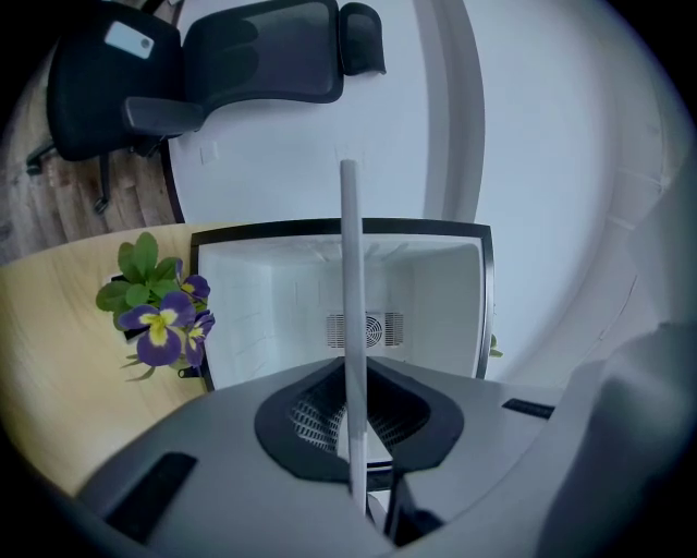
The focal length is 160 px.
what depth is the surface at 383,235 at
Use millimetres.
~196 millimeters.
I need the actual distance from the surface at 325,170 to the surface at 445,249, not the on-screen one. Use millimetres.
~535 millimeters.
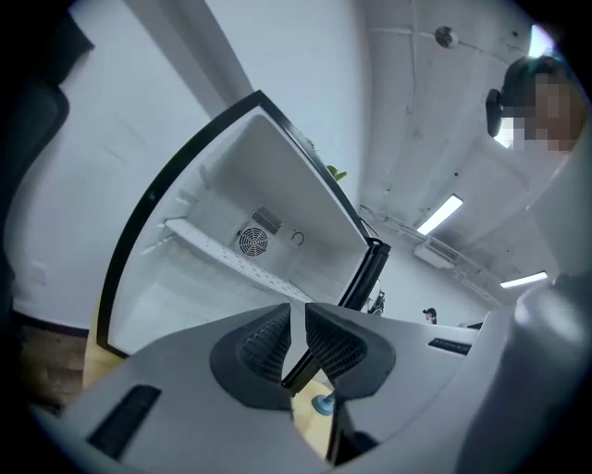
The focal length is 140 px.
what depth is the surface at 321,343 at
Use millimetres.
~82 millimeters.
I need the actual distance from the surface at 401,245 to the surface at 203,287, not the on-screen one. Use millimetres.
~3493 millimeters.
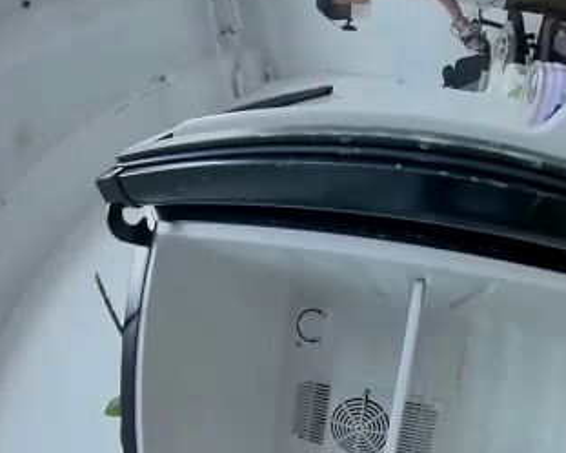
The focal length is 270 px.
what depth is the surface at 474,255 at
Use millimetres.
~118 millimeters.
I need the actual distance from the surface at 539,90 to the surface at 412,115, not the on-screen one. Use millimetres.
~84 millimeters.
